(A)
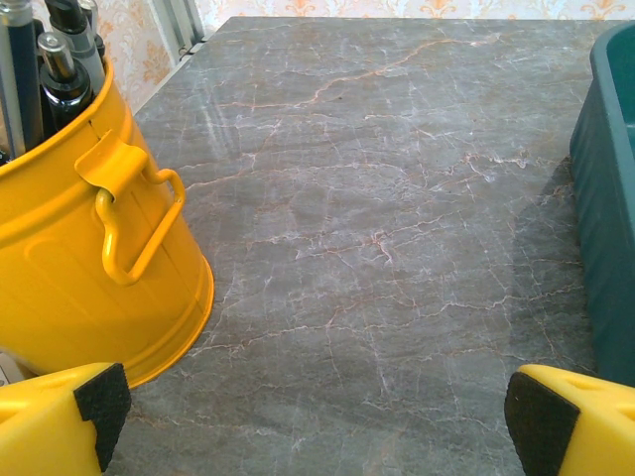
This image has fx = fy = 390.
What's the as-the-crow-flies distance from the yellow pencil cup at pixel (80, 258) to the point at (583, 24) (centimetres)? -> 43.8cm
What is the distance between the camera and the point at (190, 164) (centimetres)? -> 27.3cm
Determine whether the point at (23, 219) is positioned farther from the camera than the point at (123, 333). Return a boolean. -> False
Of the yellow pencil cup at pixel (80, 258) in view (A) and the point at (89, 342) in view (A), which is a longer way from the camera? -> The point at (89, 342) in view (A)
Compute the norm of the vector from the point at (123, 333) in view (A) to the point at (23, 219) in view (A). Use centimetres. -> 6.1cm
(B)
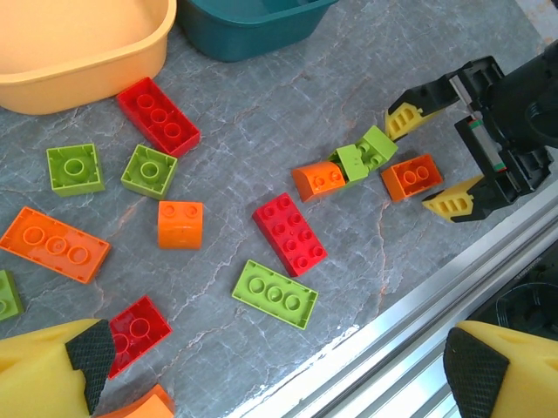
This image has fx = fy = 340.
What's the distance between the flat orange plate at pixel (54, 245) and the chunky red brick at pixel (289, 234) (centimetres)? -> 17.2cm
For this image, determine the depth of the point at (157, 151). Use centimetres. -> 26.3cm
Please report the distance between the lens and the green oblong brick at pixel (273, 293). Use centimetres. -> 27.4cm
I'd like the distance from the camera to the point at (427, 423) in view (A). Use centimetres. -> 15.1cm
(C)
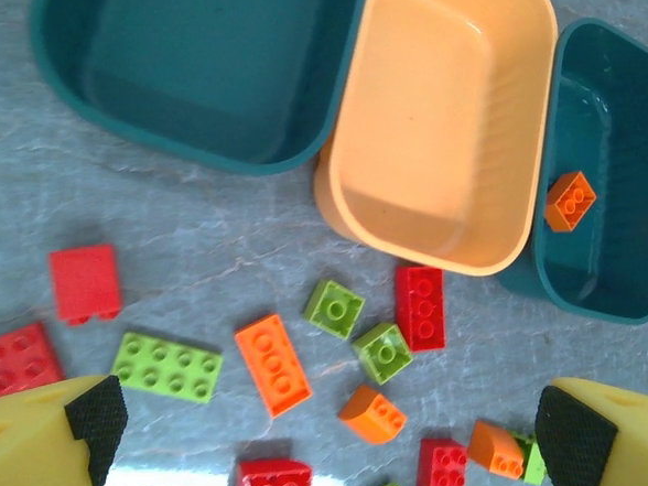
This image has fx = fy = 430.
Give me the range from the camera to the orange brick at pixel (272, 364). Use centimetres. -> 30.1cm
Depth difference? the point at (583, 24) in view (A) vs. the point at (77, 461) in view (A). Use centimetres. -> 27.3cm
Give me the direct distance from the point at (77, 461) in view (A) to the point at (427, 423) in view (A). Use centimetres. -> 12.1cm
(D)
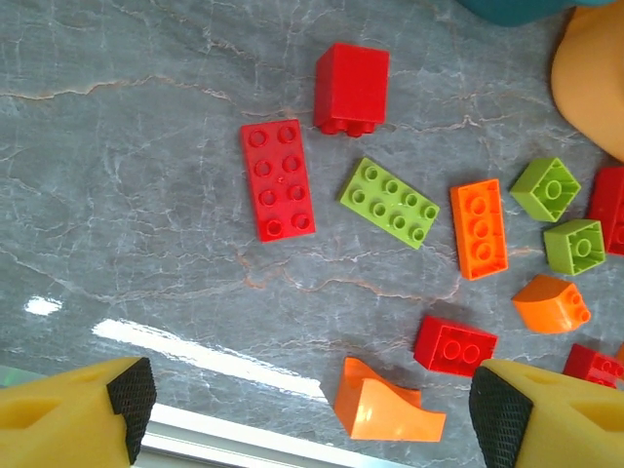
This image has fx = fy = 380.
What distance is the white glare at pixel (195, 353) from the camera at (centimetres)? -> 22.6cm
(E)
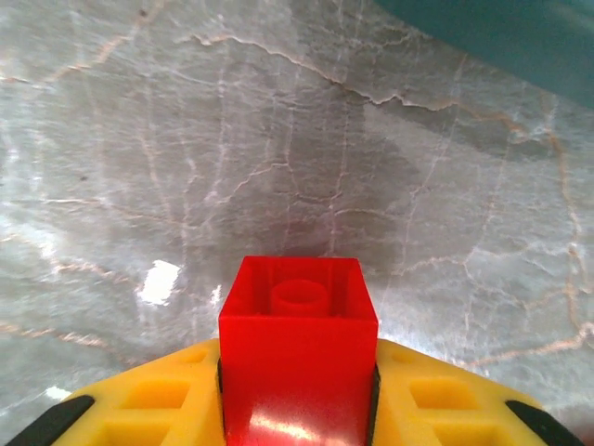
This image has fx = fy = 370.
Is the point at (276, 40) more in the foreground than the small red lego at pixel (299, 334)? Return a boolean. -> False
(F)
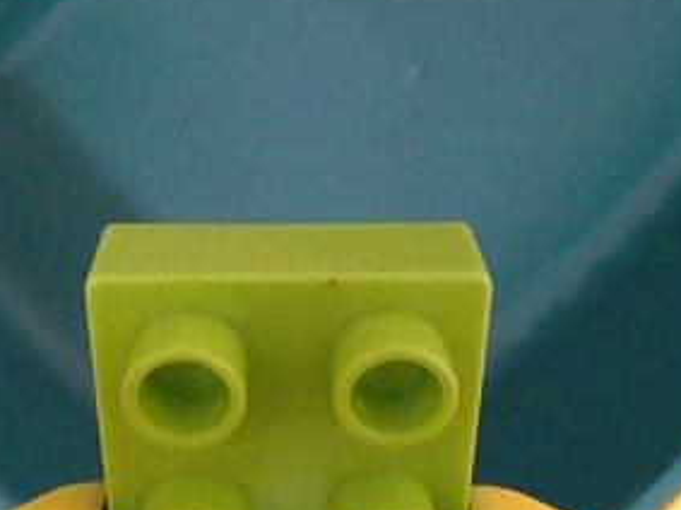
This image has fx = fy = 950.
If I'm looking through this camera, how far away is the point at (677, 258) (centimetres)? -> 23.7cm
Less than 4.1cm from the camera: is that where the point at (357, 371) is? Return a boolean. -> False
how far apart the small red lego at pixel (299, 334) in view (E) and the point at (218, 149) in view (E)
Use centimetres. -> 5.9cm
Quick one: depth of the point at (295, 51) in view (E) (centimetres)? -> 9.8cm
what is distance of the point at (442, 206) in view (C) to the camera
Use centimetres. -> 36.5cm
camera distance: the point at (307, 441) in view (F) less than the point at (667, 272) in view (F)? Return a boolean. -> True
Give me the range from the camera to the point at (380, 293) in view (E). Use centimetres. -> 11.4cm
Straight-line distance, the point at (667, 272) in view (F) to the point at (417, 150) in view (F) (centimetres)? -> 6.7cm
